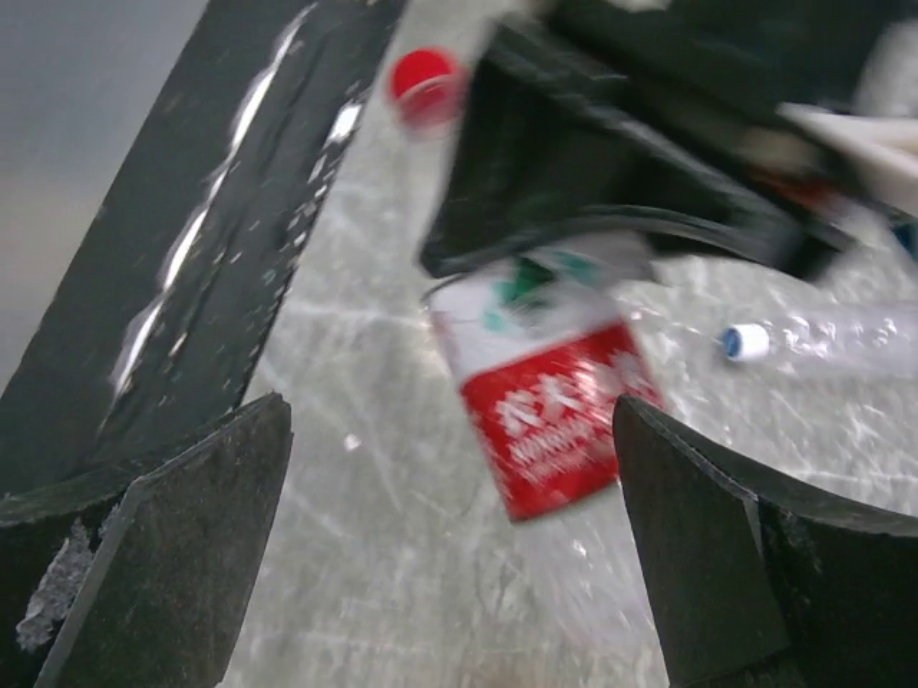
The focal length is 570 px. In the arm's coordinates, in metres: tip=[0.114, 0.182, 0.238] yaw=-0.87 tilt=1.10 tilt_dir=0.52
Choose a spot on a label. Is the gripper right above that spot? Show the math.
Label: pixel (540, 409)
Where the gripper would land: (345, 433)
Gap right in the image ≈ 0.032 m
Gap up in the image ≈ 0.002 m
Image right, in the arm's axes = (cos(yaw), sin(yaw)) = (cos(-0.87), sin(-0.87)) = (0.645, -0.764)
Image up, in the arm's axes = (-sin(yaw), cos(yaw)) = (0.764, 0.645)
Move = gap right × image right + gap up × image up = 0.032 × (0.645, -0.764) + 0.002 × (0.764, 0.645) = (0.022, -0.023) m
Target = tip + move = (0.114, 0.182) + (0.022, -0.023) = (0.136, 0.159) m
Length of the move = √(0.022² + (-0.023)²) = 0.032 m
Lined up (within 0.02 m)? 0.032 ≥ 0.02, so no
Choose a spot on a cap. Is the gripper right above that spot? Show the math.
Cap: pixel (748, 343)
Where the gripper would land: (345, 433)
Gap right in the image ≈ 0.311 m
Gap up in the image ≈ 0.074 m
Image right, in the arm's axes = (cos(yaw), sin(yaw)) = (cos(-0.87), sin(-0.87)) = (0.645, -0.764)
Image up, in the arm's axes = (-sin(yaw), cos(yaw)) = (0.764, 0.645)
Move = gap right × image right + gap up × image up = 0.311 × (0.645, -0.764) + 0.074 × (0.764, 0.645) = (0.257, -0.190) m
Target = tip + move = (0.114, 0.182) + (0.257, -0.190) = (0.371, -0.008) m
Length of the move = √(0.257² + (-0.190)²) = 0.320 m
Lined up (within 0.02 m)? 0.320 ≥ 0.02, so no
